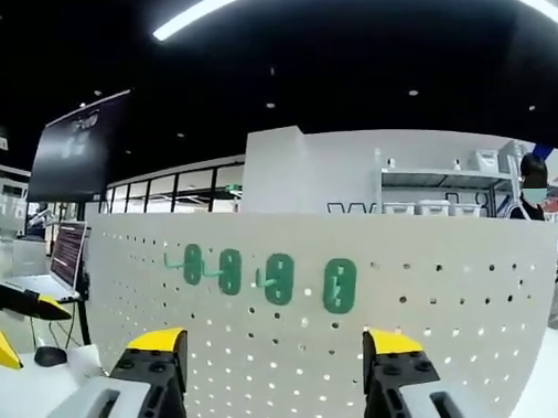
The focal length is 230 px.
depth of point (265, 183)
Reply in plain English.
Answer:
Judging by eye, point (265, 183) is 2920 mm from the camera.
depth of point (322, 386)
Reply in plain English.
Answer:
Judging by eye, point (322, 386) is 160 mm from the camera.
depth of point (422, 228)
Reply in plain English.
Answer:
Judging by eye, point (422, 228) is 153 mm from the camera.
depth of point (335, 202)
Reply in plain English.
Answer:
Judging by eye, point (335, 202) is 2675 mm from the camera.
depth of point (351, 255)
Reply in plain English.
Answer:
Judging by eye, point (351, 255) is 173 mm from the camera.
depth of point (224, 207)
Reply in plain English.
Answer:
Judging by eye, point (224, 207) is 3884 mm from the camera.
